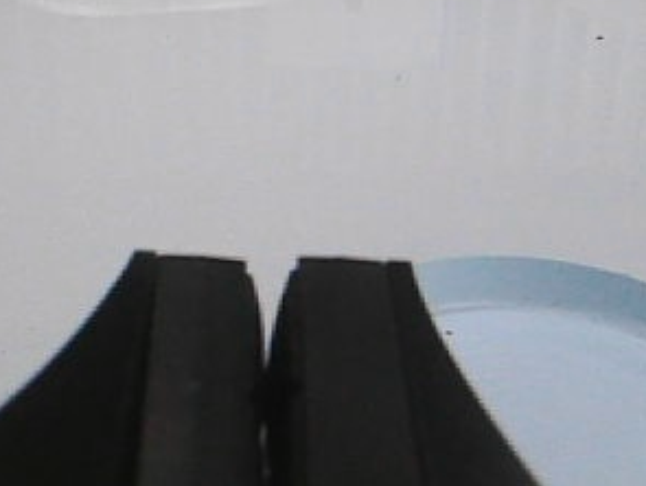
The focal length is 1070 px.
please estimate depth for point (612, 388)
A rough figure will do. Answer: About 418 millimeters
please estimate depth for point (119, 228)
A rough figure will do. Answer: About 509 millimeters
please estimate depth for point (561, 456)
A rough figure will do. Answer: About 385 millimeters
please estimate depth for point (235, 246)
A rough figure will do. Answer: About 498 millimeters
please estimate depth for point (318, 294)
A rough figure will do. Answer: About 108 millimeters
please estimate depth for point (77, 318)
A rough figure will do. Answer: About 446 millimeters
